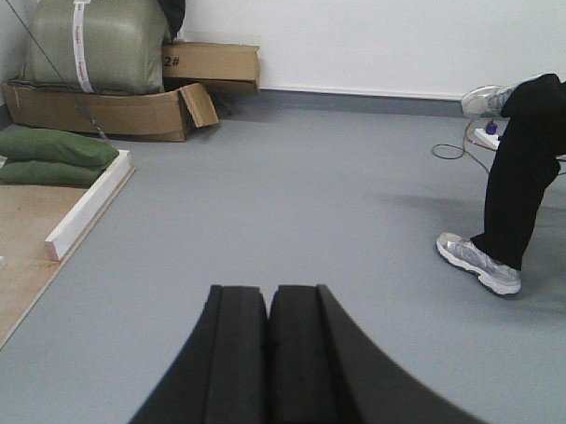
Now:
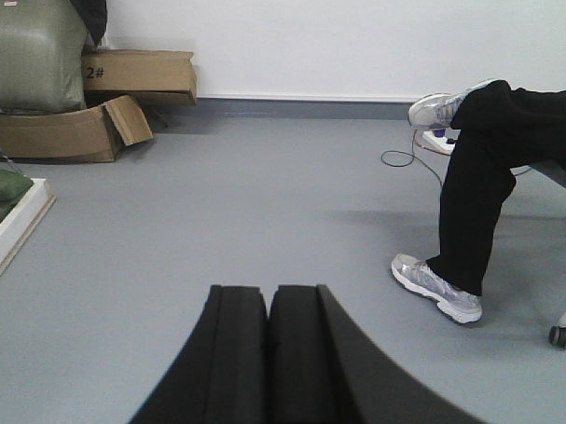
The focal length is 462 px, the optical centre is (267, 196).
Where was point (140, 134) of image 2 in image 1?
[208, 118]
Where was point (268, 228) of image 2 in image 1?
[322, 205]
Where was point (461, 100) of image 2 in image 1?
[511, 90]
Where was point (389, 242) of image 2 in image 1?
[435, 224]
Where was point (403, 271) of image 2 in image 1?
[447, 247]
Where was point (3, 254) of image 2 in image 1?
[95, 210]
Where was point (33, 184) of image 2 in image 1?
[118, 154]
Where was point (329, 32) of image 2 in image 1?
[388, 30]
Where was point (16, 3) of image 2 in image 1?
out of view
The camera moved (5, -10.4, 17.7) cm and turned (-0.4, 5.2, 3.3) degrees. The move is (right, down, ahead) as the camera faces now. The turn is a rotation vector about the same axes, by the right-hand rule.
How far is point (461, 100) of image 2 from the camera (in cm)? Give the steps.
In image 1: (511, 90)
Lens distortion: small
Without the rotation = (511, 90) rotated by (0.4, -5.2, -3.3) degrees = (454, 79)
Disparity in y = 79 - 100 = -21 px
Pixels from centre = 79 - 196 = -117 px
Depth = (focal length * move down - pixels from centre * move ahead) / disparity = (462 * (-10.4) - (-117) * 17.7) / (-21) = (-4804.8 - (-2070.9)) / (-21) = -2733.9 / (-21) = 130.2 cm
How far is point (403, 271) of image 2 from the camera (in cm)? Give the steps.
In image 1: (447, 247)
Lens distortion: small
Without the rotation = (447, 247) rotated by (0.4, -5.2, -3.3) degrees = (403, 233)
Disparity in y = 233 - 271 = -38 px
Pixels from centre = 233 - 196 = 37 px
Depth = (focal length * move down - pixels from centre * move ahead) / disparity = (462 * (-10.4) - 37 * 17.7) / (-38) = (-4804.8 - 654.9) / (-38) = -5459.7 / (-38) = 143.7 cm
